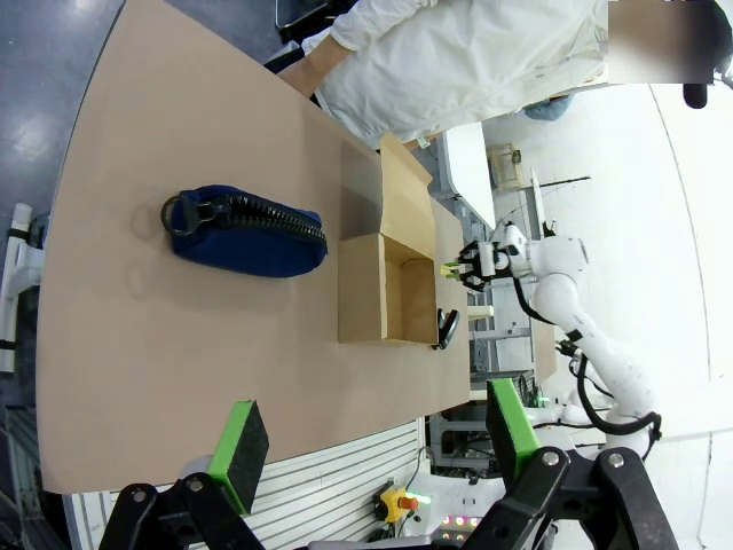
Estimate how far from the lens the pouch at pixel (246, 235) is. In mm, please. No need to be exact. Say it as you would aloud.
Four hundred fifty-two millimetres

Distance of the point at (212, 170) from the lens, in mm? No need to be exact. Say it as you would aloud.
Five hundred three millimetres

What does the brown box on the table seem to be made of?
Cardboard

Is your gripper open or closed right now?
Your gripper is open.

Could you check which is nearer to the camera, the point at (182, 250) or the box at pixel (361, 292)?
The point at (182, 250)

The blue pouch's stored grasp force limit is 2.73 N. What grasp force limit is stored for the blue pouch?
The stored grasp force limit for the blue pouch is 2.73 N.

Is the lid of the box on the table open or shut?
Open

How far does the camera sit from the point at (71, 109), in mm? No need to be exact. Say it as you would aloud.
One thousand twenty millimetres

